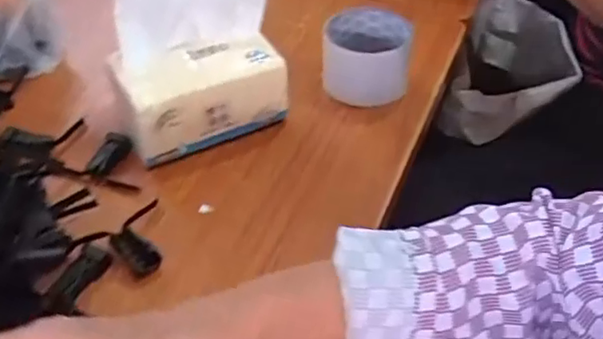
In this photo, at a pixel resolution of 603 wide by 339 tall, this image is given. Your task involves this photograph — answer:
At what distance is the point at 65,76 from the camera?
633 millimetres

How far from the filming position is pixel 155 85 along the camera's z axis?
1.667 ft

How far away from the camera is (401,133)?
0.57 m

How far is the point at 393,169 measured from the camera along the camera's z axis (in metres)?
0.55

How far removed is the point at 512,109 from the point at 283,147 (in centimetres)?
34.7

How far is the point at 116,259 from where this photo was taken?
1.543ft

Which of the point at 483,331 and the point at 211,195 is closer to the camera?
the point at 483,331

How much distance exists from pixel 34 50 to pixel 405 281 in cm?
46.9

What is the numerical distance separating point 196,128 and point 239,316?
249mm

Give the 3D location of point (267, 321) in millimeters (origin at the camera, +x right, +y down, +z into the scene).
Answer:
(-17, 74, 317)

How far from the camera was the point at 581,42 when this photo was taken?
2.478 feet

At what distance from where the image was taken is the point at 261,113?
56.1 cm

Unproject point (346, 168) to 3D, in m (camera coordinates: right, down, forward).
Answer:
(0.040, -0.001, 0.557)

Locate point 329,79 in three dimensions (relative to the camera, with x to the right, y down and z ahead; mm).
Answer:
(27, -85, 593)

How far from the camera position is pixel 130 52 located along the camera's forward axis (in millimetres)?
522

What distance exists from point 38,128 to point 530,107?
553 mm

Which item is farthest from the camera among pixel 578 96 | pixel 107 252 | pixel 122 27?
pixel 578 96

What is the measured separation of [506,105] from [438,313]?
19.27 inches

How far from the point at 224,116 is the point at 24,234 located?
0.18m

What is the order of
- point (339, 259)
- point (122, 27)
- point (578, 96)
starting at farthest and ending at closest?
point (578, 96)
point (122, 27)
point (339, 259)

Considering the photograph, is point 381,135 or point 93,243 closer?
point 93,243

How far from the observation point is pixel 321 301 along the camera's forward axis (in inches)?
12.94

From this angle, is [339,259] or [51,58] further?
[51,58]
